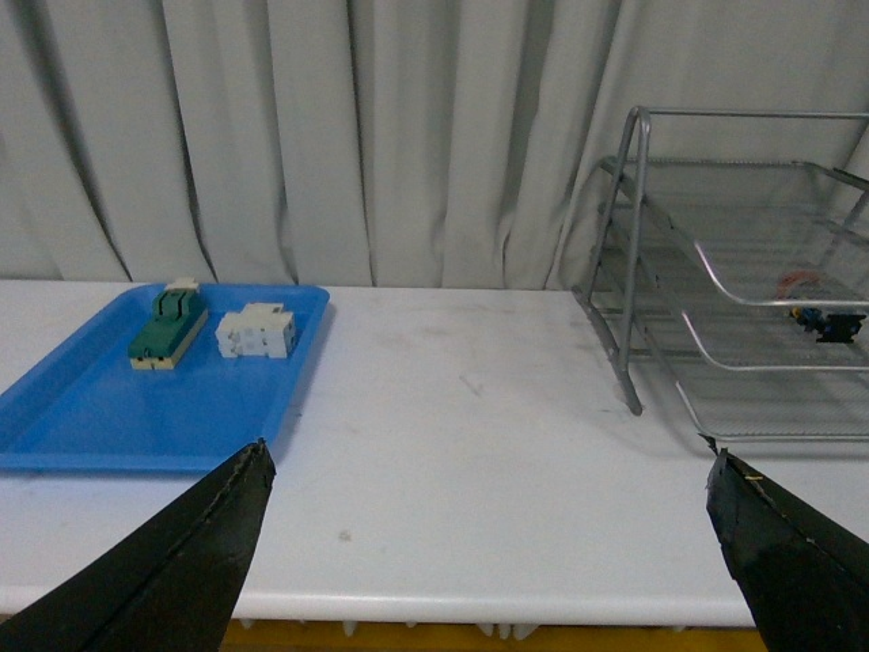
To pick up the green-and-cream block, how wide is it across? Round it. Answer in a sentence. Side to side, the width of the green-and-cream block is about 5 cm.
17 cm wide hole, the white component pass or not Yes
